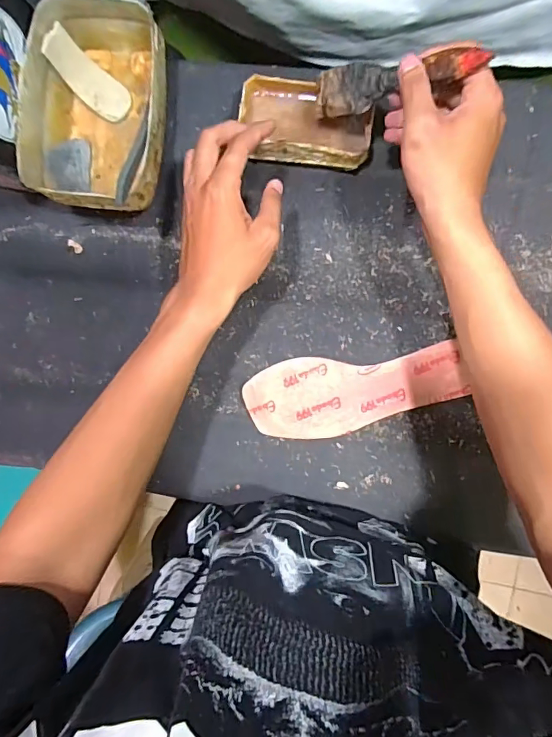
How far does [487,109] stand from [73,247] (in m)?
0.439

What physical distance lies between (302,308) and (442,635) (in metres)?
0.313

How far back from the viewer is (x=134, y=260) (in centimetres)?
52.6

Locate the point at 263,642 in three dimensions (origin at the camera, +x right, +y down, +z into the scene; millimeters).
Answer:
(-7, 150, 254)

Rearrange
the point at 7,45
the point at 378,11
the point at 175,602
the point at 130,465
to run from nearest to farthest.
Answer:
the point at 175,602 → the point at 130,465 → the point at 7,45 → the point at 378,11

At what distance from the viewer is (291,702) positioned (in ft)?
0.727

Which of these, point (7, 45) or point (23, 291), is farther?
point (23, 291)

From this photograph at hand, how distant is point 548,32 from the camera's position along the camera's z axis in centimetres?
65.6

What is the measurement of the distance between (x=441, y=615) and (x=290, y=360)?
0.867 ft

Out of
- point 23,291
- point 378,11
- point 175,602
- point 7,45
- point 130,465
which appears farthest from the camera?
point 378,11

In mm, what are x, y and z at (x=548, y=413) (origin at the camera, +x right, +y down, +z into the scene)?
(185, 30, 316)

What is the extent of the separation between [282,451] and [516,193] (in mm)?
354

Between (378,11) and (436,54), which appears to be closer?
(436,54)

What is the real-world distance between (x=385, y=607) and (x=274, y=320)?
0.936ft

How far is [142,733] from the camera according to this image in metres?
0.192

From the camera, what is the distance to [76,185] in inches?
19.36

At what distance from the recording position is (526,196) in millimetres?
470

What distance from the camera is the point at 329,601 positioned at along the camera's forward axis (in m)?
0.312

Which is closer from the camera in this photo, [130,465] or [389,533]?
[130,465]

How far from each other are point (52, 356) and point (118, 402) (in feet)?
0.731

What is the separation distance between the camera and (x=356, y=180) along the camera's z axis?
1.597 ft

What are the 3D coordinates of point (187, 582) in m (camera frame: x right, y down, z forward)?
(-0.064, 0.156, 0.339)

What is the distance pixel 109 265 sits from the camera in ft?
1.732
